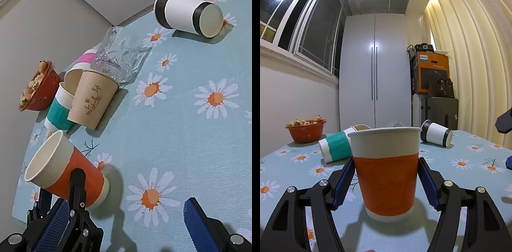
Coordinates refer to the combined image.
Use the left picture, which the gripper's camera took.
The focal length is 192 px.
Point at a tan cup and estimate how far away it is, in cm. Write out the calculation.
Pixel: (93, 99)
Opposite edges: (80, 125), (103, 74)
Apparent size = sqrt((103 - 80)**2 + (125 - 74)**2) = 56 px
Actual size ~ 8.6 cm
Depth = focal length * actual size / apparent size = 192 * 8.6 / 56 = 29.5 cm
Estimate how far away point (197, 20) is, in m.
0.19
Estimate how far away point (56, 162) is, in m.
0.19
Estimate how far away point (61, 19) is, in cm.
104.2
